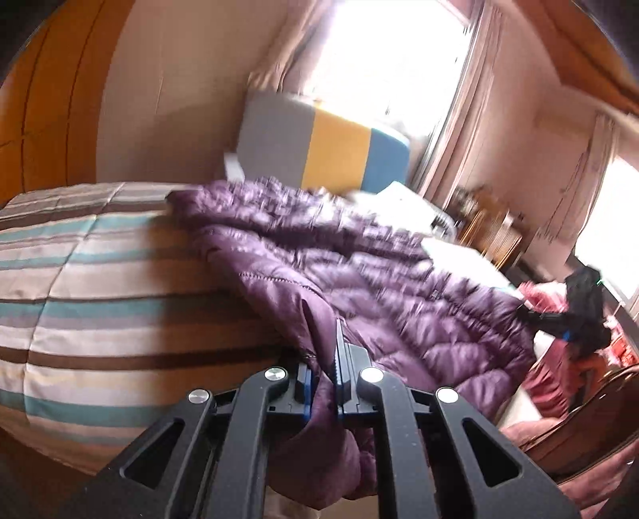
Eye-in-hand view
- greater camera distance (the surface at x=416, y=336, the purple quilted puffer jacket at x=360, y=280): The purple quilted puffer jacket at x=360, y=280
